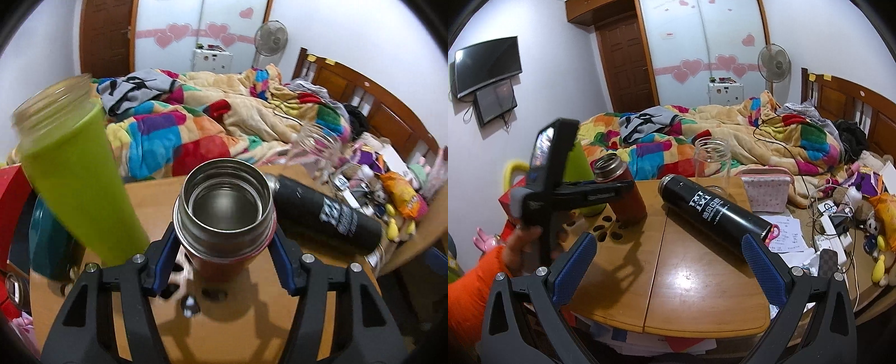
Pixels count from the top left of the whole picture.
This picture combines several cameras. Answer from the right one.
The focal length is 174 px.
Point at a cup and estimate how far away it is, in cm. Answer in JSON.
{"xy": [631, 208], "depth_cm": 30.2}
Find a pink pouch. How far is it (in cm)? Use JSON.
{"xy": [766, 190], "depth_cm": 45.7}
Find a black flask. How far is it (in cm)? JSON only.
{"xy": [713, 213], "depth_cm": 23.5}
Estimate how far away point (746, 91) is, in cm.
178.0
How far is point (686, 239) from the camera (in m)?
0.28
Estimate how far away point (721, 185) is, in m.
0.31
